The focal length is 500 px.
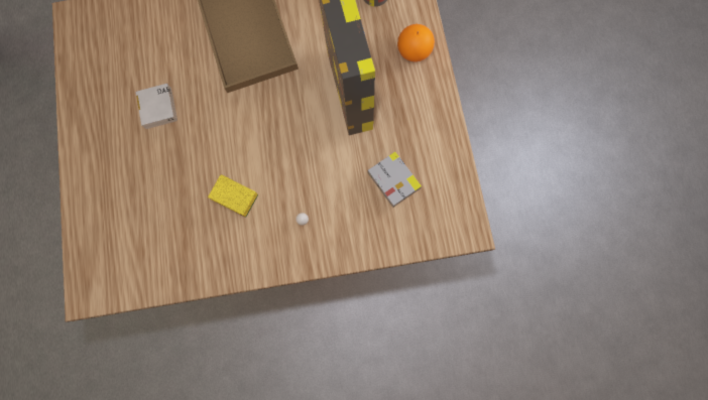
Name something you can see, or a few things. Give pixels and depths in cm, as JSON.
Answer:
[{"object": "tray", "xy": [244, 28], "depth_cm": 115.2}, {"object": "box", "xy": [393, 179], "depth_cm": 104.4}]

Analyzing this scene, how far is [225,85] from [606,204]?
1.271 metres

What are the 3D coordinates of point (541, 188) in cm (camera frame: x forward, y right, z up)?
(167.2, 61.7, 3.8)

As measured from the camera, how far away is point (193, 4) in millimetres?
1172

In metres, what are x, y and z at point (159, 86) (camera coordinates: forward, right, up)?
(1.103, -0.440, 0.258)

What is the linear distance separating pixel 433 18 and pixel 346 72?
1.426 feet

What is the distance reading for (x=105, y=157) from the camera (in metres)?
1.100

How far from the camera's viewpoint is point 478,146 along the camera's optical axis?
170.7cm

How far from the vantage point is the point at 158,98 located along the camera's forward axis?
1.097 metres

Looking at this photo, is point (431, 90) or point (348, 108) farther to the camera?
point (431, 90)

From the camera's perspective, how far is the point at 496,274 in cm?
162.0

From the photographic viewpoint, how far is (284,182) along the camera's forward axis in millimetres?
1078

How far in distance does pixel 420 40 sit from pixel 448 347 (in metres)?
0.967

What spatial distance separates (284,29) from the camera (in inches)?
44.17

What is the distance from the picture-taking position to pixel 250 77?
1.101 metres

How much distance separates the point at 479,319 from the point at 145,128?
1133 mm
